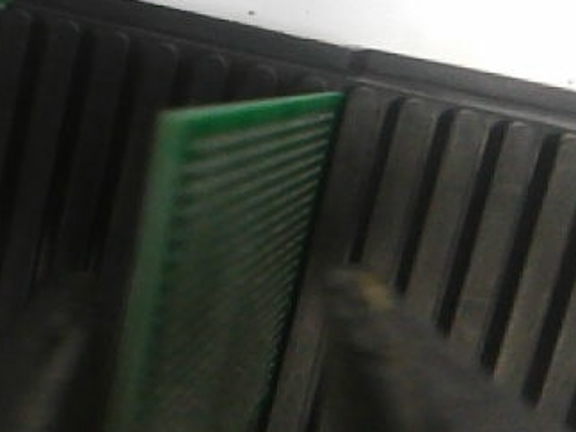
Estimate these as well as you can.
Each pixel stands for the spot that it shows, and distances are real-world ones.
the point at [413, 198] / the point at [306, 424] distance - 0.048 m
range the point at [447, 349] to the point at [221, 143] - 0.036 m
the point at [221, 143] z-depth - 0.106 m
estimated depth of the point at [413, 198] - 0.167 m
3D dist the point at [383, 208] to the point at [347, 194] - 0.007 m
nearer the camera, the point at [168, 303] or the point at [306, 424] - the point at [168, 303]
